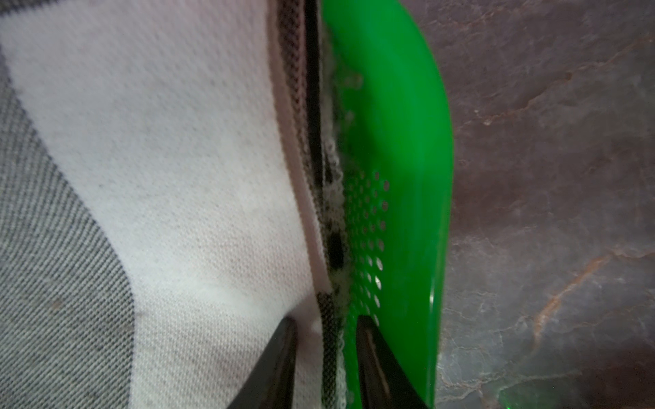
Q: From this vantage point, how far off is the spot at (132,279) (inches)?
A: It's 4 inches away.
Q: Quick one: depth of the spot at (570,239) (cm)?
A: It's 16 centimeters away.
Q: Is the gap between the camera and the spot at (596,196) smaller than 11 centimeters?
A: no
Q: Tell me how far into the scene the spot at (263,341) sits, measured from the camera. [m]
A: That's 0.11 meters.
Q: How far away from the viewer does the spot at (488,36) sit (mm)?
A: It's 157 millimeters away.
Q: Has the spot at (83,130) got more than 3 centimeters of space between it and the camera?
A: yes
